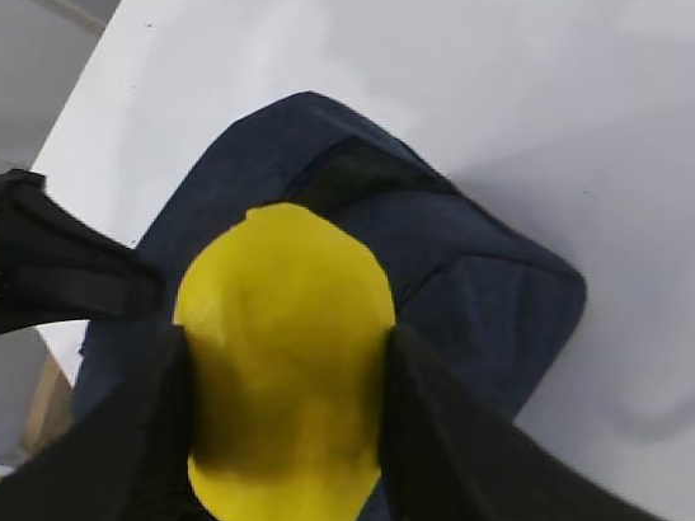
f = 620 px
<question>Compute the distance between the fingertips and the yellow lemon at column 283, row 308. Report lengths in m. Just the number.</question>
<answer>0.020</answer>
